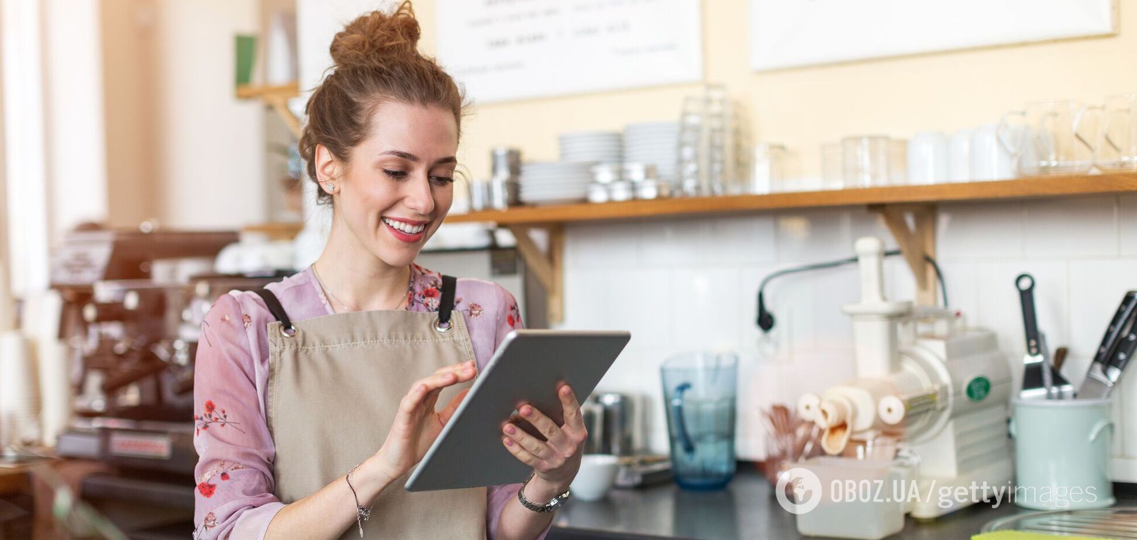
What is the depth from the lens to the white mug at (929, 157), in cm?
200.0
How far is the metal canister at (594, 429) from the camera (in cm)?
235.9
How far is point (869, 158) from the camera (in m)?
2.027
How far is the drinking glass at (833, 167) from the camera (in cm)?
208.8
